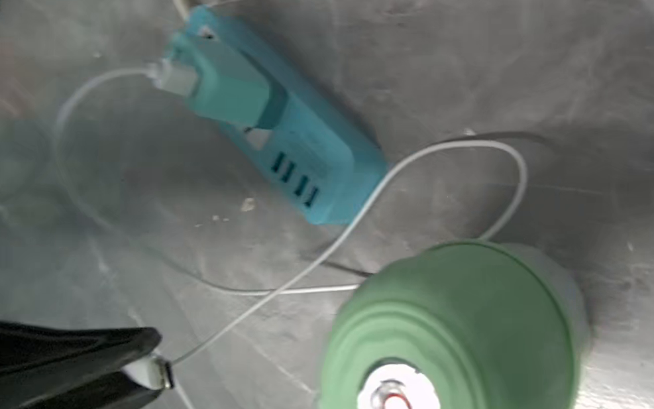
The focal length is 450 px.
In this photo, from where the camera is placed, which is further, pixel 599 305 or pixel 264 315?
pixel 264 315

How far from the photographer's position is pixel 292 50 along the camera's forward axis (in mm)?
327

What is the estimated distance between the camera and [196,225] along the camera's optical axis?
40.0 cm

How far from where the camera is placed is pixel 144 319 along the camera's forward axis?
45.2cm

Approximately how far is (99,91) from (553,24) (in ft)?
1.372

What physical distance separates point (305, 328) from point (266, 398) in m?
0.068

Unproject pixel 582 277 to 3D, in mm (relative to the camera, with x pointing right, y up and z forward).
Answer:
(124, -33, 193)

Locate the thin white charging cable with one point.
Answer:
(393,172)

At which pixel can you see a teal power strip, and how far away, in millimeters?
(276, 127), 292 millimeters

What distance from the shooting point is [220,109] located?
0.266m

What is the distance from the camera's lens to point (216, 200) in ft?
1.261

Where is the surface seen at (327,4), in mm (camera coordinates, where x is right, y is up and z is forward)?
(5, 117, 307)

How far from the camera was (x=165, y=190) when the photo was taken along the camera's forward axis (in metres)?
0.429

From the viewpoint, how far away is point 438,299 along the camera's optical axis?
13.5 centimetres

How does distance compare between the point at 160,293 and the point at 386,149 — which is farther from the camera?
the point at 160,293

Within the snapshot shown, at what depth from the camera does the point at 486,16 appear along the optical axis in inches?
9.13

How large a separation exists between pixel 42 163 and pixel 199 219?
0.256 meters

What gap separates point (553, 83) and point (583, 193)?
0.176 ft
